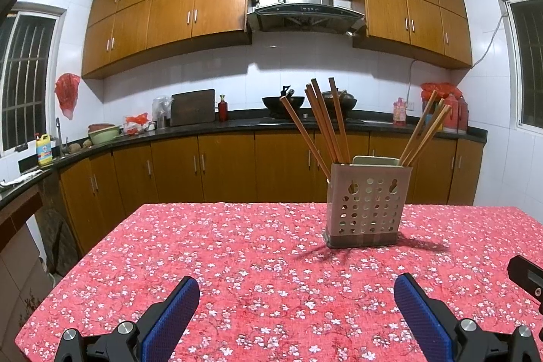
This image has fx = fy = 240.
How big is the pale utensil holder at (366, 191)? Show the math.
Real size ≈ 15.7 cm
Edge pixels: (363, 246), (371, 156)
Size in the image = √((371 - 363)² + (246 - 156)²) = 90 px
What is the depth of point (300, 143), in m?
1.46
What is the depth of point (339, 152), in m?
0.32
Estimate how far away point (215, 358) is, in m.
0.19
